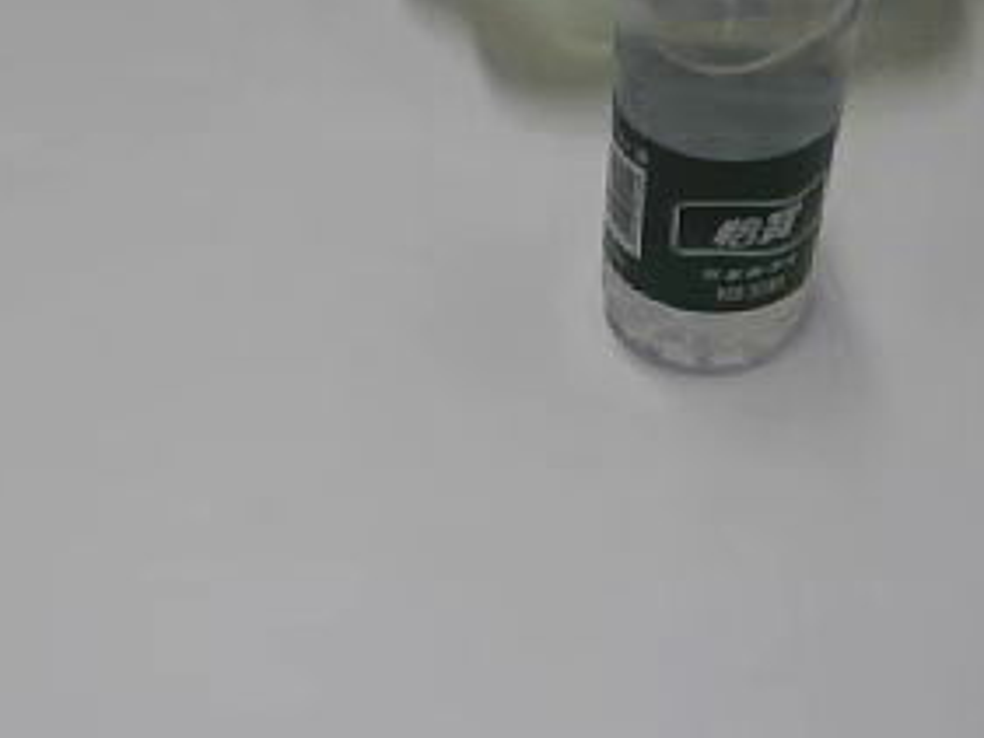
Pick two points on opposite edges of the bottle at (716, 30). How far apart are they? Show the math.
Real size ≈ 5.6 cm
Opposite edges: (621, 17), (853, 50)
Size in the image = sqrt((853 - 621)^2 + (50 - 17)^2) = 234 px
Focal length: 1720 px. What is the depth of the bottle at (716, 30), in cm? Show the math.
Distance from the camera = focal length * real size / size in the image = 1720 * 5.6 / 234 = 41.2 cm
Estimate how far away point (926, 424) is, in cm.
46.5
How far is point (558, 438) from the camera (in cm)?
46.7
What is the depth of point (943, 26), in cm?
58.2
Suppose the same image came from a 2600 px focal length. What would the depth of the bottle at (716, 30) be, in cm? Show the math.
Distance from the camera = focal length * real size / size in the image = 2600 * 5.6 / 234 = 62.2 cm
